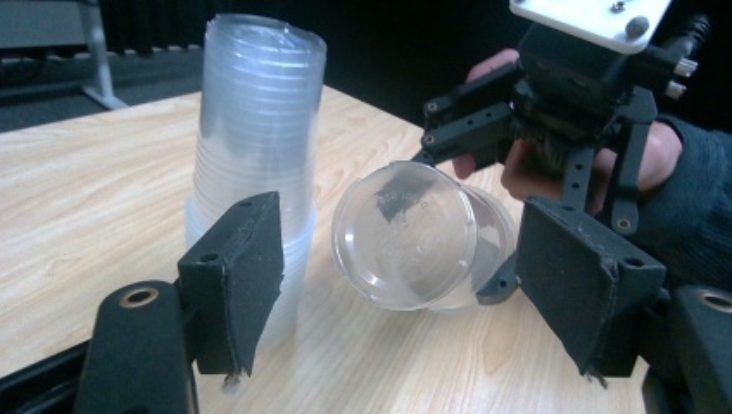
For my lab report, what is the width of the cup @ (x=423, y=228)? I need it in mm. 47 mm.
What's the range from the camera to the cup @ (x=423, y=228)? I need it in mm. 125 mm.
